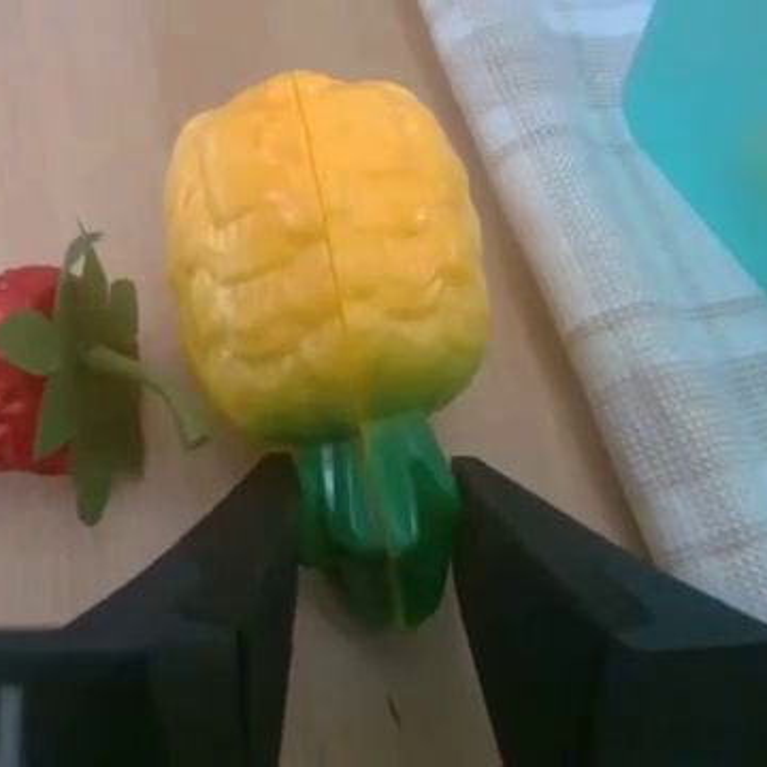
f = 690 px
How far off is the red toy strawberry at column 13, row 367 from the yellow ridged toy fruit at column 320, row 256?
About 46 millimetres.
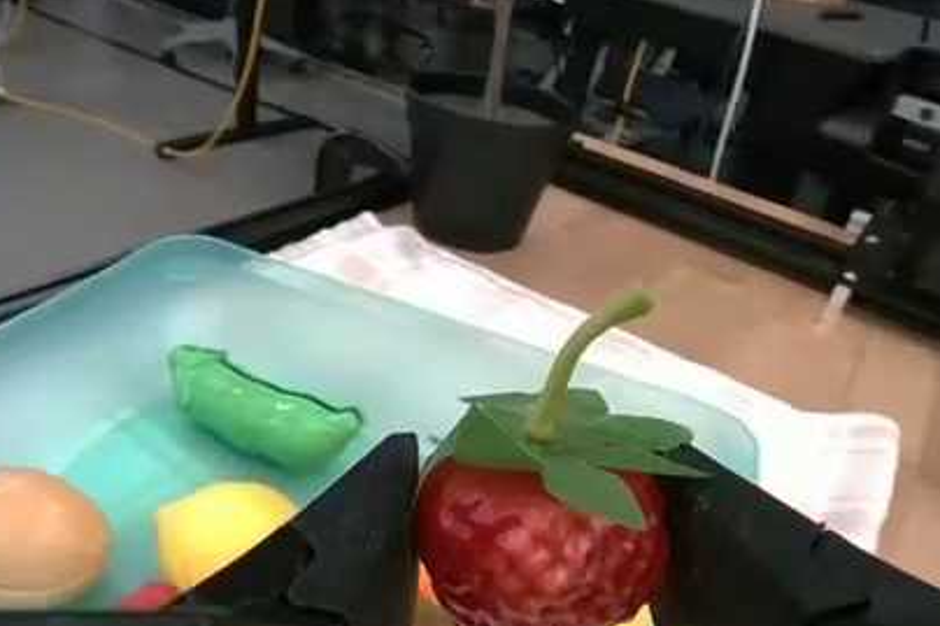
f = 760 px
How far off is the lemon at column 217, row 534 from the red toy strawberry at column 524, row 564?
About 173 millimetres.
